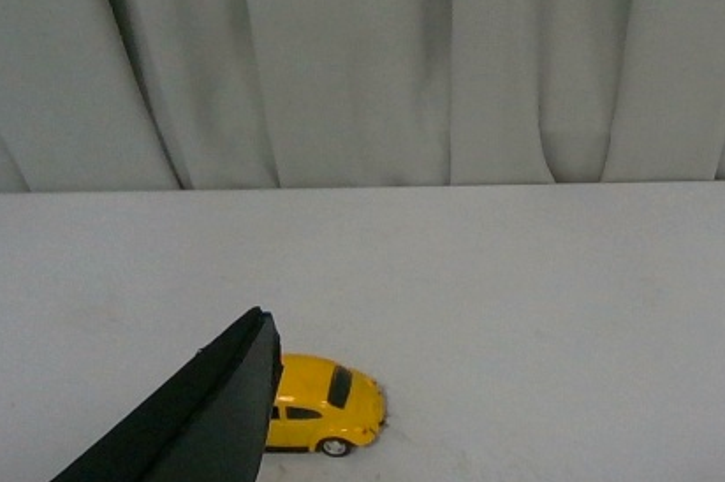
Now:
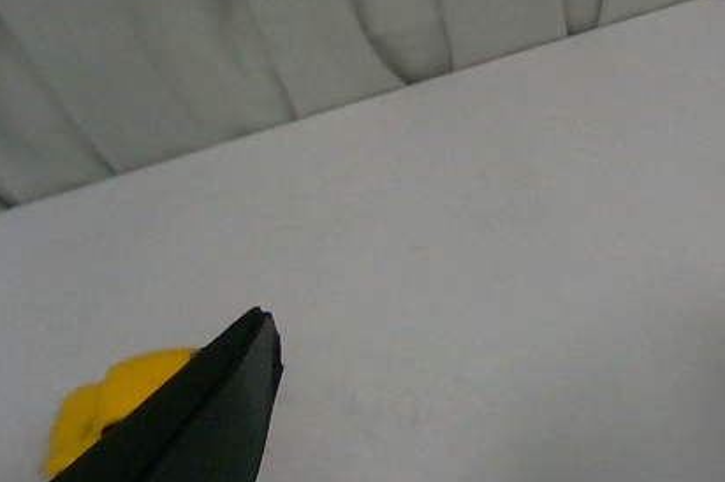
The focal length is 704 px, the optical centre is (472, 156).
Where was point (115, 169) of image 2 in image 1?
[280, 183]
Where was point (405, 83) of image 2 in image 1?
[554, 180]
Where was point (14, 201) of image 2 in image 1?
[190, 185]
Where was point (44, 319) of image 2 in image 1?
[197, 296]
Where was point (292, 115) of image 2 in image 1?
[447, 180]
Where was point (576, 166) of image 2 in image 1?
[705, 303]
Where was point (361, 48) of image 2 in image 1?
[530, 139]
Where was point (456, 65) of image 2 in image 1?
[605, 178]
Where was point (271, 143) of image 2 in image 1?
[422, 199]
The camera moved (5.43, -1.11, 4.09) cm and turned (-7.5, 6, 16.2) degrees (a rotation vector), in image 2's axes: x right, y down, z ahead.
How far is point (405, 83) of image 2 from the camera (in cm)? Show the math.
Same point in image 1: (554, 180)
Lens distortion: small
With the camera's turn undone = (554, 180) rotated by (7.5, -6, -16.2) degrees = (471, 75)
Parallax in x = 471 − 405 = 66 px
Pixels from centre = 471 − 472 = -1 px
Depth = (focal length × move right − pixels from centre × move ahead) / parallax = (704 × 5.43 − (-1) × 4.09) / 66 = (3822.72 − (-4.09)) / 66 = 3826.81 / 66 = 58.0 cm
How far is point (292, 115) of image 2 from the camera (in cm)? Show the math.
Same point in image 1: (447, 180)
Lens distortion: small
With the camera's turn undone = (447, 180) rotated by (7.5, -6, -16.2) degrees = (368, 105)
Parallax in x = 368 − 292 = 76 px
Pixels from centre = 368 − 472 = -104 px
Depth = (focal length × move right − pixels from centre × move ahead) / parallax = (704 × 5.43 − (-104) × 4.09) / 76 = (3822.72 − (-425.36)) / 76 = 4248.08 / 76 = 55.9 cm
